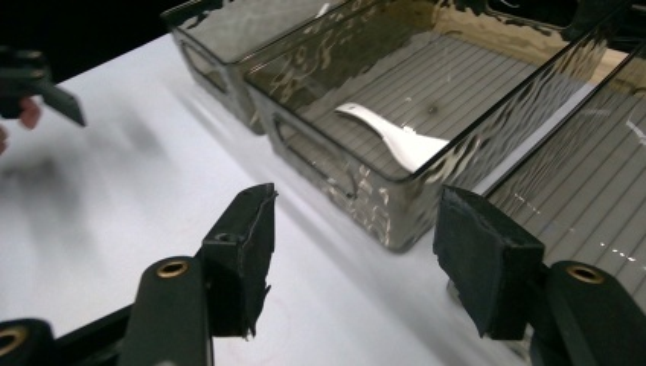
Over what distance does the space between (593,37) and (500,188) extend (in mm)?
150

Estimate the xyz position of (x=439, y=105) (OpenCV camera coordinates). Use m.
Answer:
(0.106, -0.070, 0.298)

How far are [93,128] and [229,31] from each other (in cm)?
19.2

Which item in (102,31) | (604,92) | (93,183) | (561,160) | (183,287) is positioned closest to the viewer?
(183,287)

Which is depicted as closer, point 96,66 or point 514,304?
point 514,304

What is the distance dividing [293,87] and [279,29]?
17.6cm

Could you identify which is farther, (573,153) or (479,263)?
(573,153)

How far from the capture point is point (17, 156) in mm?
367

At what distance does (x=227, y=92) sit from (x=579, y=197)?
28.6cm

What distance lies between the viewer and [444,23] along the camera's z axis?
14.43 inches

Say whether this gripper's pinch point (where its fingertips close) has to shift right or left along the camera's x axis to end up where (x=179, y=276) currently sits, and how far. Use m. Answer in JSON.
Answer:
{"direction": "left", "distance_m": 0.037}

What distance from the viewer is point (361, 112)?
11.43 inches

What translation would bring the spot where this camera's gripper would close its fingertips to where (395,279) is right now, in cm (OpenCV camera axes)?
(3.7, 5.1, 9.3)

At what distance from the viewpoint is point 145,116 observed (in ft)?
1.215

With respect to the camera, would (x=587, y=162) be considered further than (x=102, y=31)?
No

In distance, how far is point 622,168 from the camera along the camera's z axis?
22.7 centimetres

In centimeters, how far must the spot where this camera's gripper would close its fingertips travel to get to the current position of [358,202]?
9.6

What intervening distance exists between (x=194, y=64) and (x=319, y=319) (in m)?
0.289

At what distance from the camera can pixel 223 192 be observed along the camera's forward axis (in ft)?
0.911

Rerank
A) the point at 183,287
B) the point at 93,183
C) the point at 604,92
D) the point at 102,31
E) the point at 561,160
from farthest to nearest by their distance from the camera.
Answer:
1. the point at 102,31
2. the point at 93,183
3. the point at 561,160
4. the point at 604,92
5. the point at 183,287

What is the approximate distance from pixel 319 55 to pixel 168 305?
0.913 feet

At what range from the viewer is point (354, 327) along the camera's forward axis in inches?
7.59

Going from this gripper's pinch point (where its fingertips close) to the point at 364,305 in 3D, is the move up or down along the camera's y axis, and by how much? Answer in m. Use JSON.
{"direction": "down", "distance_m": 0.065}

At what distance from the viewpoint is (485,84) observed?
0.306 m

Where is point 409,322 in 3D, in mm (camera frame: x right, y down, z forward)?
(50, 79, 189)

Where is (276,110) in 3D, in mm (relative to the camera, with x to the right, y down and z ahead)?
(-30, -49, 221)

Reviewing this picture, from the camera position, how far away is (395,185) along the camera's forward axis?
0.526 feet
